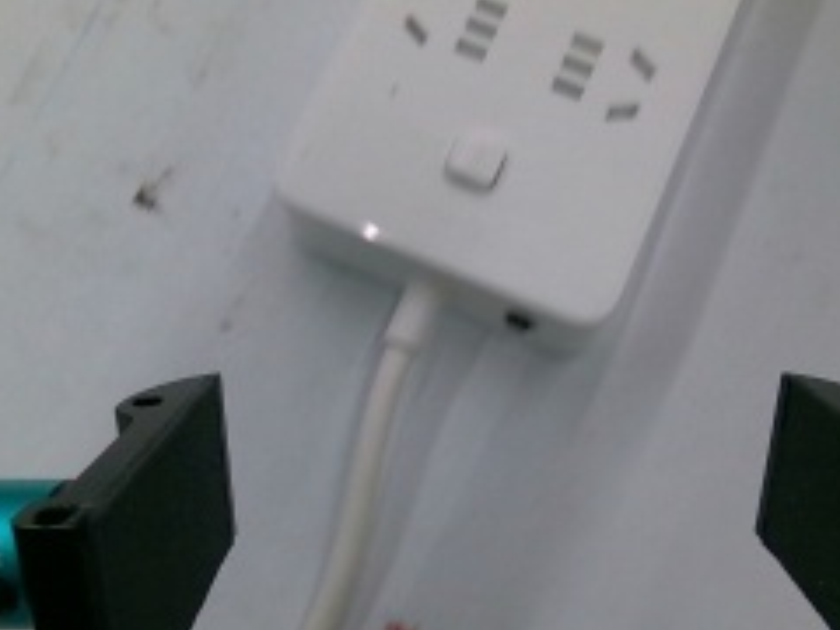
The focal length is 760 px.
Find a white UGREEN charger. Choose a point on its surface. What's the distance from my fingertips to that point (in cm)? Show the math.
Where the fingertips would meet: at (498, 426), depth ≈ 11.2 cm
White UGREEN charger: at (505, 106), depth ≈ 18.0 cm
Forward = object depth − fingertip depth = 18.0 − 11.2 = 6.8 cm
Right of the fingertips ≈ 0.8 cm
Down from the fingertips ≈ -7.5 cm
Straight-line distance = √(forward² + right² + down²) = √(6.8² + 0.8² + (-7.5)²) = 10.2 cm
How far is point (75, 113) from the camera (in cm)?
21.2
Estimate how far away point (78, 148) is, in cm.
21.0
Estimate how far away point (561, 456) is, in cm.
19.6
